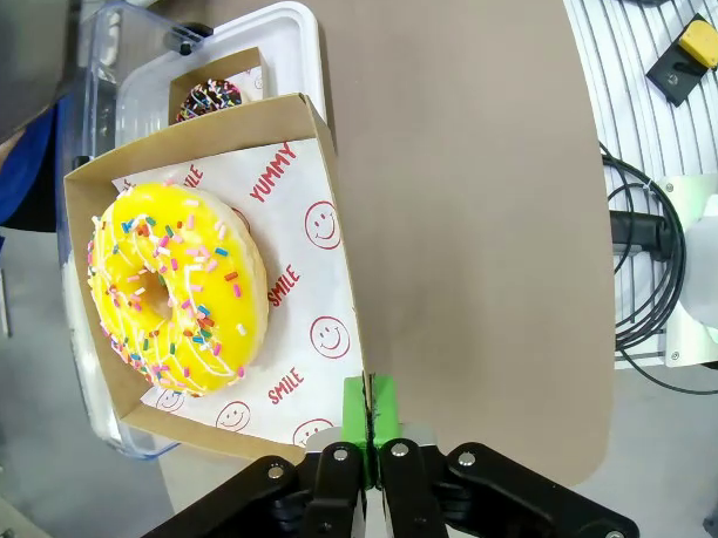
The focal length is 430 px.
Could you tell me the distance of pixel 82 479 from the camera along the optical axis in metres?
2.041

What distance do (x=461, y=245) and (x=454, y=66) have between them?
0.173 m

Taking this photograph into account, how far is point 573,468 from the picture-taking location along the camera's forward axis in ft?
1.172

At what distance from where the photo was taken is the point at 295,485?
9.3cm

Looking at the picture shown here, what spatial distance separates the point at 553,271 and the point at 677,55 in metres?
0.372

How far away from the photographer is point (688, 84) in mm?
388

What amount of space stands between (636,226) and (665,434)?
3.102 ft

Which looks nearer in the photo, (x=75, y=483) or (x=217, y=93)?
(x=217, y=93)

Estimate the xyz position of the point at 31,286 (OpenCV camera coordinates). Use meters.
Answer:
(-2.012, 0.101, 2.059)

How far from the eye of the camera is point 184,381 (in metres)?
0.163

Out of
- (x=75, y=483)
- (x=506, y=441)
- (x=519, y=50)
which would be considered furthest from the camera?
(x=75, y=483)

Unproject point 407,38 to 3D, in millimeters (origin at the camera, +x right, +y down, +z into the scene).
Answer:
(49, -231, 381)

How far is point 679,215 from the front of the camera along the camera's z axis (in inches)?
16.25

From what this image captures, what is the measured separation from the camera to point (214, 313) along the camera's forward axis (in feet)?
0.492

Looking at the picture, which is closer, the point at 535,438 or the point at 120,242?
the point at 120,242

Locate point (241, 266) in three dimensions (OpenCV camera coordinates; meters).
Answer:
(-0.044, -0.001, 0.154)

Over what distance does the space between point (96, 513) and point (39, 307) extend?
4.492 feet

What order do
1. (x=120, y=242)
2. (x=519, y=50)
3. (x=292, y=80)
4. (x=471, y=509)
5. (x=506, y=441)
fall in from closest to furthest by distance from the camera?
1. (x=471, y=509)
2. (x=120, y=242)
3. (x=519, y=50)
4. (x=506, y=441)
5. (x=292, y=80)

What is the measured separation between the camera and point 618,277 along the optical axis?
44.2 cm

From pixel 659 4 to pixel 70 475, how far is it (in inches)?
131.43

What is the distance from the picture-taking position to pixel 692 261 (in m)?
0.386

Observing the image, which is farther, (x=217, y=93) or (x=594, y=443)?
(x=217, y=93)

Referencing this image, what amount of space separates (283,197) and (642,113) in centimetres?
50.3
